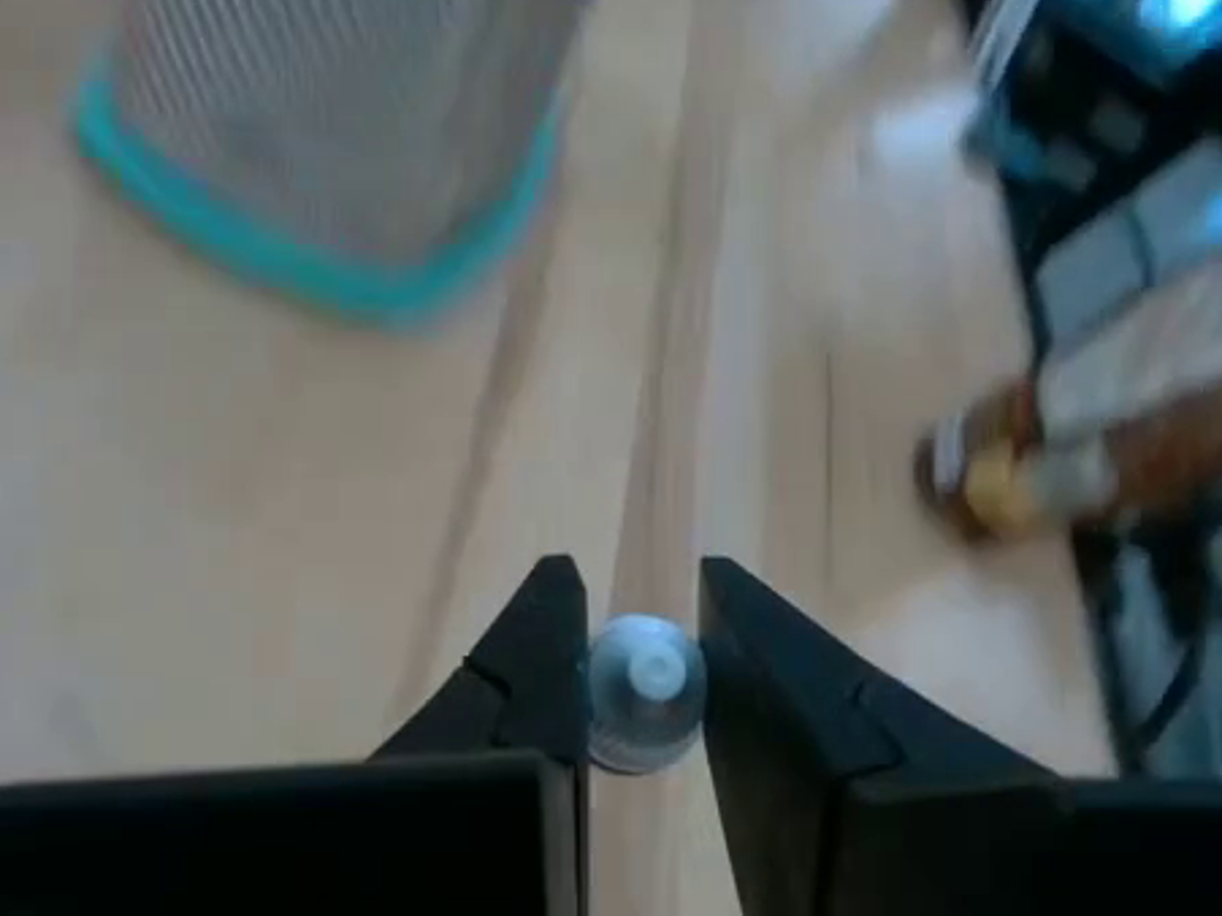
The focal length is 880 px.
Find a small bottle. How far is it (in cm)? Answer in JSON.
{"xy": [643, 662], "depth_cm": 8.7}
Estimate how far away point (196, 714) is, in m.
0.179
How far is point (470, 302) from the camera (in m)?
0.267
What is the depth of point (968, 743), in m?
0.063
